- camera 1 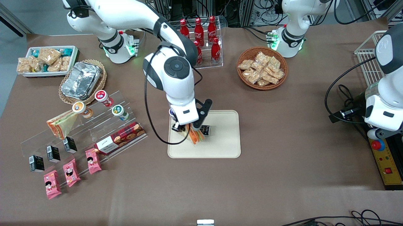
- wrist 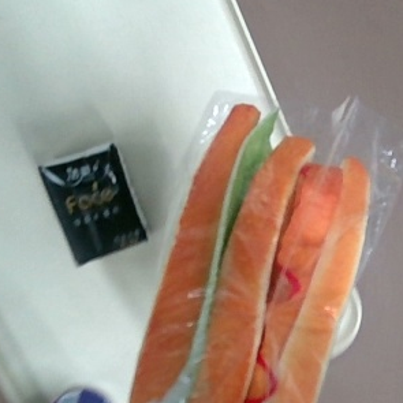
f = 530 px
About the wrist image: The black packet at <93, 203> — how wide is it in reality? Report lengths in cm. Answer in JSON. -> {"answer_cm": 5.2}
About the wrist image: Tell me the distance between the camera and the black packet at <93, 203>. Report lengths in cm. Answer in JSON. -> {"answer_cm": 35.8}
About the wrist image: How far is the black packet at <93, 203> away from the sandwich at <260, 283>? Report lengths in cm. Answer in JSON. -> {"answer_cm": 25.9}
